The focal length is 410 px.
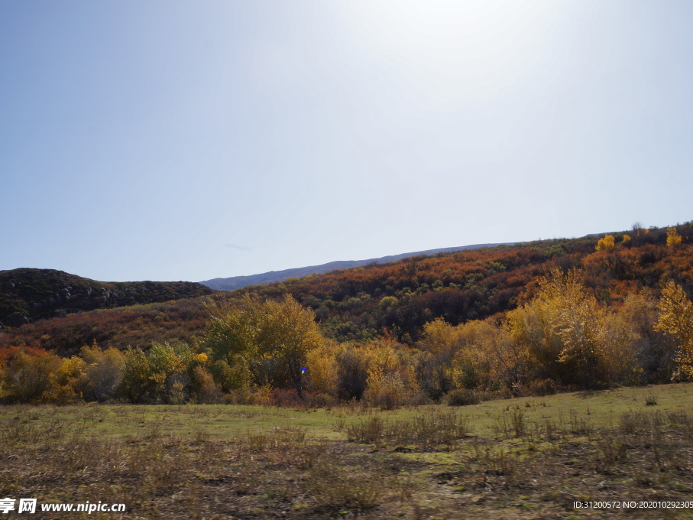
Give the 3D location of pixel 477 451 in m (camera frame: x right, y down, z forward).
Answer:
(2.41, 3.53, 7.50)

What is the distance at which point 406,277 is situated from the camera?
222ft

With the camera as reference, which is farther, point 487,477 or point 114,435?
point 114,435

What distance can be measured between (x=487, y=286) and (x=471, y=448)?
51014 mm

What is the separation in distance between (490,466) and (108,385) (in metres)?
28.1

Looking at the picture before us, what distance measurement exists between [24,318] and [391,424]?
217ft

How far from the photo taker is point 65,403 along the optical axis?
2426cm

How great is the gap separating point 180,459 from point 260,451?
155 cm

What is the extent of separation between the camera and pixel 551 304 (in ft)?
78.5

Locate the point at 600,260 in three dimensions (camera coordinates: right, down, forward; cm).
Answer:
(3489, 10, 5550)

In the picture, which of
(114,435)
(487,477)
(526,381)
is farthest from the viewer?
(526,381)

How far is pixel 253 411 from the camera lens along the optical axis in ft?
56.1

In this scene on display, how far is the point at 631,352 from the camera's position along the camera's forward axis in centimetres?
2254

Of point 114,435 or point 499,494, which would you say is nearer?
point 499,494

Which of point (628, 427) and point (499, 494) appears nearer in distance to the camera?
point (499, 494)

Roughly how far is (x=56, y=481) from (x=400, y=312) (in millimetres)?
49286

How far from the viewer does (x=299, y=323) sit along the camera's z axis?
2928 cm

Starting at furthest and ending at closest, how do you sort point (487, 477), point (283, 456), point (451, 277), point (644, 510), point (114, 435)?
point (451, 277) → point (114, 435) → point (283, 456) → point (487, 477) → point (644, 510)

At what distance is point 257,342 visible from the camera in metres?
30.4

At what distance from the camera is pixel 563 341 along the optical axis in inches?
872

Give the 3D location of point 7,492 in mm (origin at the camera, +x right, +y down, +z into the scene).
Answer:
(-4964, 3402, 6119)

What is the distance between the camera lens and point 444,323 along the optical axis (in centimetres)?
4166

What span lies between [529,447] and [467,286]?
52176 mm
